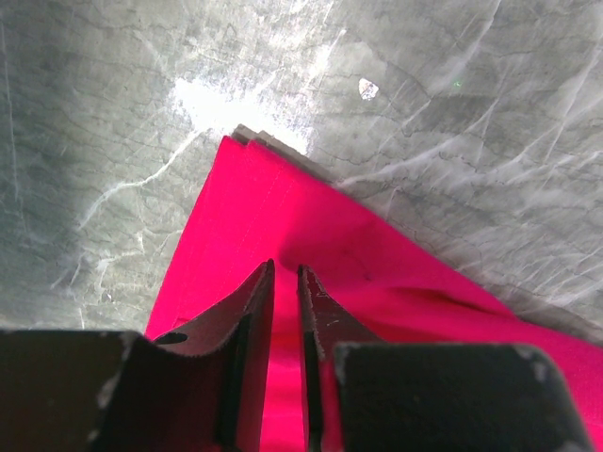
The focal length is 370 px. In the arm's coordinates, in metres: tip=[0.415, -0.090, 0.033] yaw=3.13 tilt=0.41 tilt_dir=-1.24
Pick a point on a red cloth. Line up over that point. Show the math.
Red cloth: pixel (260, 209)
Where the gripper would land: (292, 251)
Offset right in the image ≈ -0.013 m
Offset up in the image ≈ 0.019 m
Image right, in the arm's axes = (cos(yaw), sin(yaw)) = (cos(3.13), sin(3.13)) = (-1.000, 0.012)
Image up, in the arm's axes = (-sin(yaw), cos(yaw)) = (-0.012, -1.000)
Move = offset right * image right + offset up * image up = -0.013 * (-1.000, 0.012) + 0.019 * (-0.012, -1.000) = (0.013, -0.019) m
Target = tip + move = (0.415, -0.090) + (0.013, -0.019) = (0.428, -0.109) m
Distance to move = sqrt(0.013^2 + (-0.019)^2) = 0.023 m
Lined up to begin with (within 0.02 m)? 0.023 >= 0.02, so no
